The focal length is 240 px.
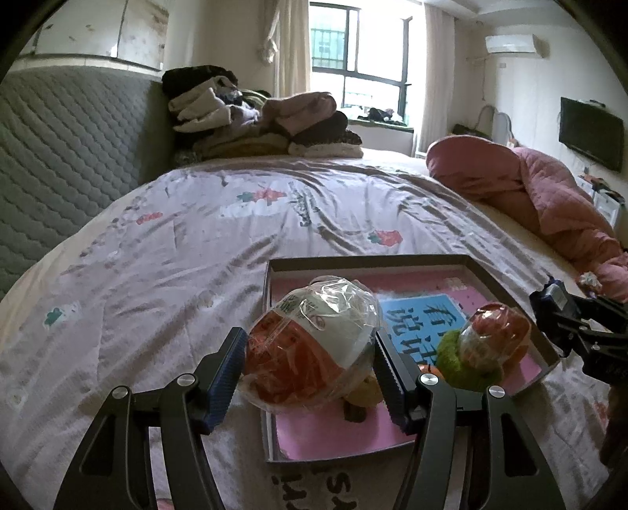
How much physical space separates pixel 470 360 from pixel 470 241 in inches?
13.50

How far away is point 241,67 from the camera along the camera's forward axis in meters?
1.84

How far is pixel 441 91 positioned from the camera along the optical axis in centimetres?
203.2

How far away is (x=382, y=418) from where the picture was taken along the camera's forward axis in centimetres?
15.6

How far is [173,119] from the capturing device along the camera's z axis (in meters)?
0.93

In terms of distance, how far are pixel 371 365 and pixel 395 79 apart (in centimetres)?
388.1

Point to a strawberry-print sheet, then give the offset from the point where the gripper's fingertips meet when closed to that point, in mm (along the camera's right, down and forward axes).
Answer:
(196, 251), offset (-174, -61, 210)

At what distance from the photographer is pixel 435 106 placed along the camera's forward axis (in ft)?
7.04

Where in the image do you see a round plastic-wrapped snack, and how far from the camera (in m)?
(311,359), 0.090 m

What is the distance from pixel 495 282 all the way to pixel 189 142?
1.33 metres

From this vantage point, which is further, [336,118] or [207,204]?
[336,118]

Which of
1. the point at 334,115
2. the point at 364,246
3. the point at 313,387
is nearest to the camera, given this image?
the point at 313,387

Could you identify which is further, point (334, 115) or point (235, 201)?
point (334, 115)

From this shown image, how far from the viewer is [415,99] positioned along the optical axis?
7.783 feet

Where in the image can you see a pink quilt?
(538, 200)

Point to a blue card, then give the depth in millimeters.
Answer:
(424, 318), 250 millimeters

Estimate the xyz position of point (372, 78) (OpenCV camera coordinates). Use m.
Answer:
(0.880, -2.689, 2.547)

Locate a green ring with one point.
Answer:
(449, 353)

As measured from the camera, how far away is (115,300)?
237mm

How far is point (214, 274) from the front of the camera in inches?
11.65

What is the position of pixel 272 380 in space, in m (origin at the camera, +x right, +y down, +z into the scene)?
(-0.015, 0.046, 0.091)

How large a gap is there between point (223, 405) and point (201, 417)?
0.054ft

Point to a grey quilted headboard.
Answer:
[66, 149]
